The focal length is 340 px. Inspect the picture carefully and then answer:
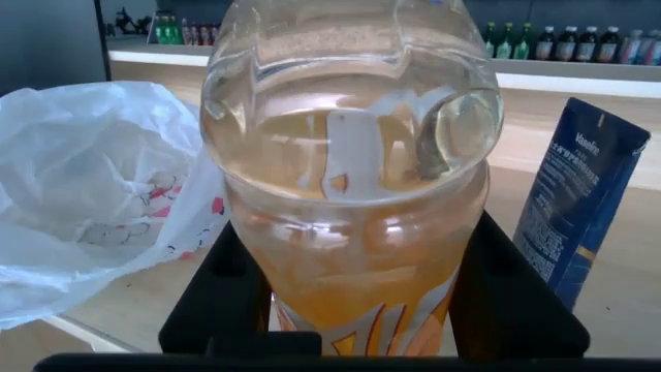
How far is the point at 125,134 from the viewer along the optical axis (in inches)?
18.95

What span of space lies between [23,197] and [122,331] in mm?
233

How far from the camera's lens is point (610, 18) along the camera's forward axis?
4.915ft

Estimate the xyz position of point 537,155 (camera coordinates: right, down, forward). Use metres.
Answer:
(0.328, -0.049, 0.527)

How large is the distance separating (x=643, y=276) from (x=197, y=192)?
474 mm

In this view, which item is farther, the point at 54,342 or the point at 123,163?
the point at 123,163

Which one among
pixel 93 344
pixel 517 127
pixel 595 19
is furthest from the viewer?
pixel 595 19

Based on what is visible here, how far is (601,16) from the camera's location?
1503 millimetres

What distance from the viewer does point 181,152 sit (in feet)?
1.626

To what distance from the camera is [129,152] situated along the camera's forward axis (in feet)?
1.639

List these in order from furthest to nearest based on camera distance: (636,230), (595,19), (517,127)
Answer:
1. (595,19)
2. (517,127)
3. (636,230)

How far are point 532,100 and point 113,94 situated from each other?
58.6 centimetres

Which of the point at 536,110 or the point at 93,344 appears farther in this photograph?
the point at 536,110

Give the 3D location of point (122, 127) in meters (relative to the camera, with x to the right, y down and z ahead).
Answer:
(-0.291, -0.083, 0.472)

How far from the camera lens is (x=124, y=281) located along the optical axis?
0.351 metres

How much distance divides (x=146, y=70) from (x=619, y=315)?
964 millimetres

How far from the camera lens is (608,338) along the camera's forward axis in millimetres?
289

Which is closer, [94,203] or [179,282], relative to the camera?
[179,282]

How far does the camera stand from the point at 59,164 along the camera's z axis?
438mm

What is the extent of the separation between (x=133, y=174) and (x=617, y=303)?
61.8 cm

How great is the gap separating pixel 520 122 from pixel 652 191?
20.0 cm

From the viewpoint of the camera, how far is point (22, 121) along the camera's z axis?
1.266 feet

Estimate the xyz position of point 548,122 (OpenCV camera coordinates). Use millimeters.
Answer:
(328, -96, 500)
